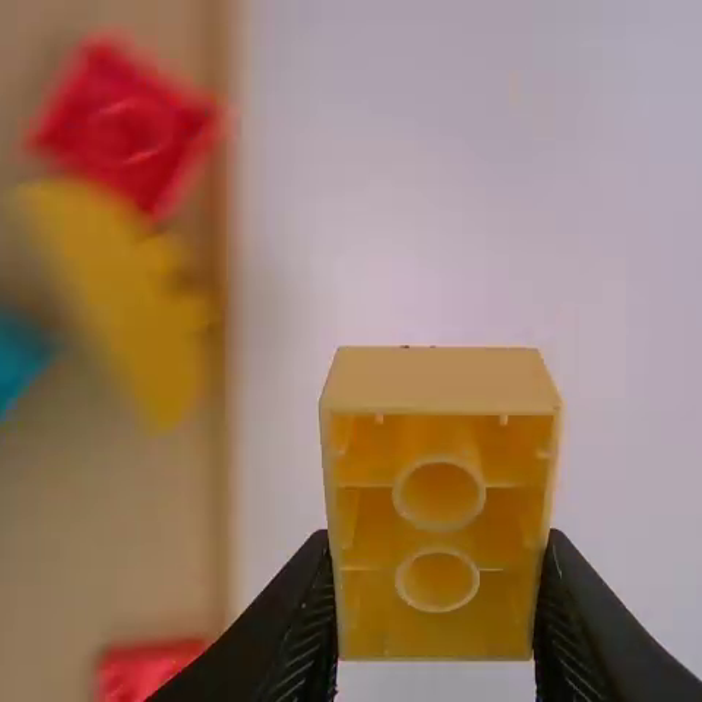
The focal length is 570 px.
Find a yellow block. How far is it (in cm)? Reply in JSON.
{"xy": [439, 533], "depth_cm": 8.3}
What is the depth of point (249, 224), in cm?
17.4
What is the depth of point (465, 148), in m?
0.195
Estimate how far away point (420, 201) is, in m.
0.193
